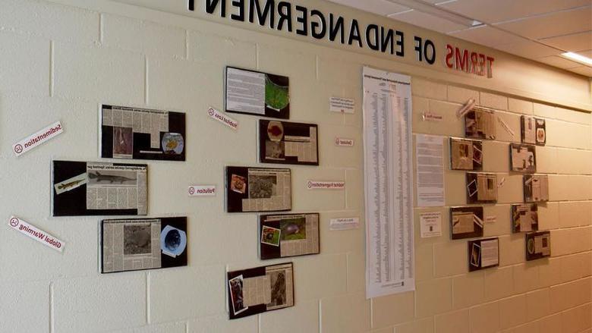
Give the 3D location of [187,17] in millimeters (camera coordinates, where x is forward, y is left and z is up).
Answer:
(2383, 443, 609)

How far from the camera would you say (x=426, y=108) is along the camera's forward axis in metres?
3.46

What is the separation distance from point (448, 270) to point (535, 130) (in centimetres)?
145

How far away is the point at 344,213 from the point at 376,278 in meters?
0.42

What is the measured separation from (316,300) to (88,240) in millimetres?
1182

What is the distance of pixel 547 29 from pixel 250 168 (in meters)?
2.15

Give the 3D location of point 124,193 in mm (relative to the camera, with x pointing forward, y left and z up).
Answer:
(2166, 637, -102)

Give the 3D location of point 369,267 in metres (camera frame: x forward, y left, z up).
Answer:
(3.06, -0.38, -0.53)

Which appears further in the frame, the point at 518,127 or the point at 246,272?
the point at 518,127

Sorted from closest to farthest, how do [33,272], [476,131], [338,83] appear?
[33,272] < [338,83] < [476,131]

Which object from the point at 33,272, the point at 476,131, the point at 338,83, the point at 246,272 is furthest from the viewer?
the point at 476,131

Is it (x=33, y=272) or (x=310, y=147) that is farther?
(x=310, y=147)

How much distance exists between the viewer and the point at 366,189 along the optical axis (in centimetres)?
308

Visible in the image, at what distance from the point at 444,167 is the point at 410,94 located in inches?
20.8

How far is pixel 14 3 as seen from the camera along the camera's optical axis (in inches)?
76.6

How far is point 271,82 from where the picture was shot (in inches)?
104

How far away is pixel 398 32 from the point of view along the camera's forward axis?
3295mm

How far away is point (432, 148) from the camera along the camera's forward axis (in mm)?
3479

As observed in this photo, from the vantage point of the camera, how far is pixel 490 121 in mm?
3912

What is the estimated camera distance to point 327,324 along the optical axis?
2852 mm

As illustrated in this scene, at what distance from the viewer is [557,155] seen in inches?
177

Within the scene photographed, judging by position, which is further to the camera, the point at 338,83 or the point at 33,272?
the point at 338,83

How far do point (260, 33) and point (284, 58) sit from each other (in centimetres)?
17
